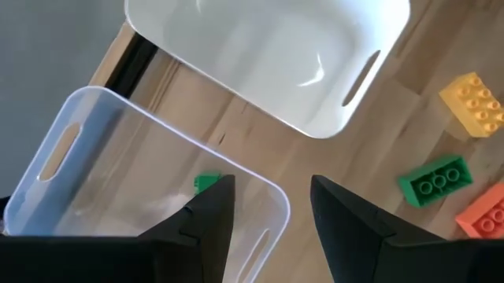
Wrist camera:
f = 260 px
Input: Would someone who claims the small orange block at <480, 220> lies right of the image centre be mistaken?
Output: no
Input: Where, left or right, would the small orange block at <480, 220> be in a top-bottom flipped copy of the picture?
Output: right
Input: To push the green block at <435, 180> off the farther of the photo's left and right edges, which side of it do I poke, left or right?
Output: right
